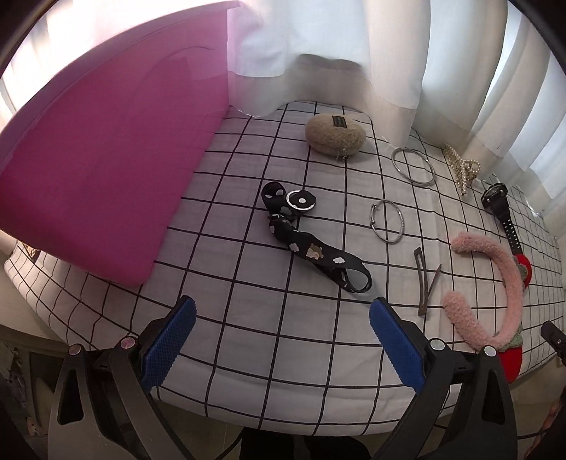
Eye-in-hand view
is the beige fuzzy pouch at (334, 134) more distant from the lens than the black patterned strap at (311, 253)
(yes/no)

Yes

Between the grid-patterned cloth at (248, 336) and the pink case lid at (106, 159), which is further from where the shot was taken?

grid-patterned cloth

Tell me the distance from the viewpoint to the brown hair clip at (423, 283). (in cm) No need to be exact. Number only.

19

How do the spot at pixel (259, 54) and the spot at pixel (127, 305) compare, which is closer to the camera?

spot at pixel (127, 305)

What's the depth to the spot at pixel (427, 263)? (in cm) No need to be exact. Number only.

20

